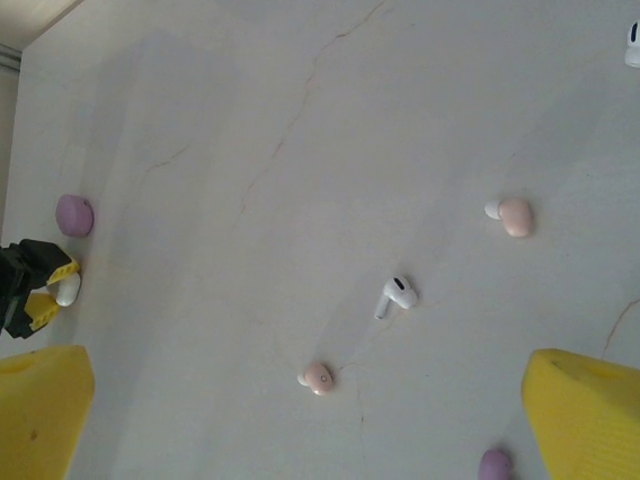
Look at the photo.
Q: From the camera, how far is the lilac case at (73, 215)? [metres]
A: 0.522 m
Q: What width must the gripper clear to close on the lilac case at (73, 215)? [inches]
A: 1.9 in
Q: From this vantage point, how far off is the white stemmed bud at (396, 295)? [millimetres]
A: 278 mm
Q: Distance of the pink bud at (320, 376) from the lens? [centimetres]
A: 30.5 cm
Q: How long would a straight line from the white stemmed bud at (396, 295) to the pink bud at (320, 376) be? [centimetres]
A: 8.1 cm
